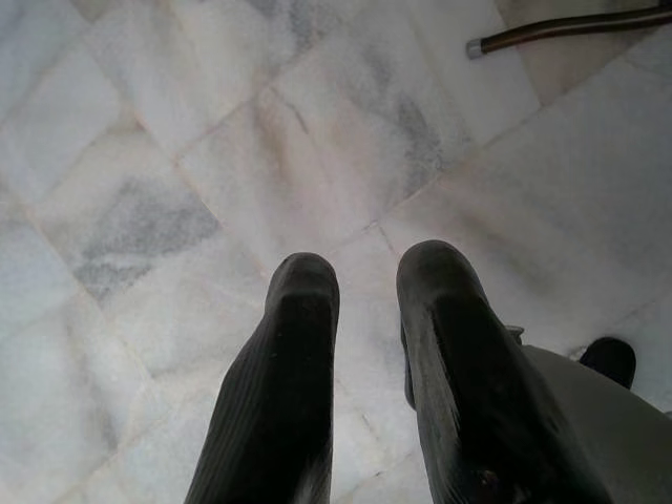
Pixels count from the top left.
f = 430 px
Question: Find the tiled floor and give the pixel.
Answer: (x=158, y=158)

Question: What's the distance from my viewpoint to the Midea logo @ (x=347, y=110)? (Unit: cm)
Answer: This photo doesn't show any Midea logo.

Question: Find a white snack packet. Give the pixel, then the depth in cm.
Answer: I don't see the white snack packet anywhere in the frame.

